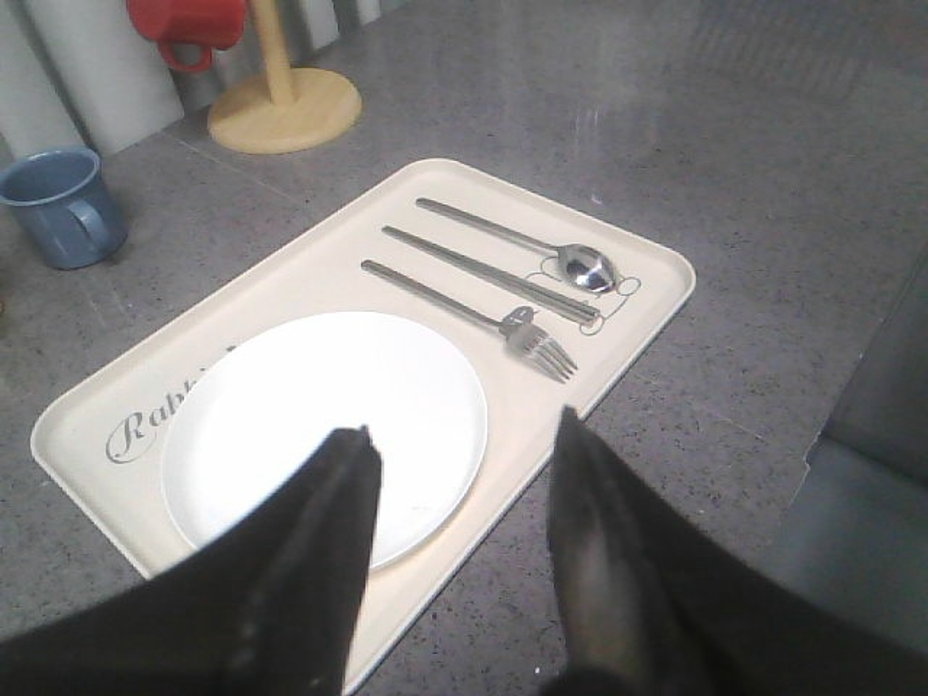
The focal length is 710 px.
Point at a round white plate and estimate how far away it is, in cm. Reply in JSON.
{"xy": [321, 373], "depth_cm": 45.5}
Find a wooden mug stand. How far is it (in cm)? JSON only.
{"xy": [284, 109], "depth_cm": 69.2}
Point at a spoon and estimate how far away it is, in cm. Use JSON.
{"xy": [585, 267], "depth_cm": 51.5}
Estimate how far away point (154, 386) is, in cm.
46.0
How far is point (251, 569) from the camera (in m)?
0.077
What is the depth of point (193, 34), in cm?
58.4
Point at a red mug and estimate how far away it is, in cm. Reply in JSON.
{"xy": [210, 25], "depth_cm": 58.3}
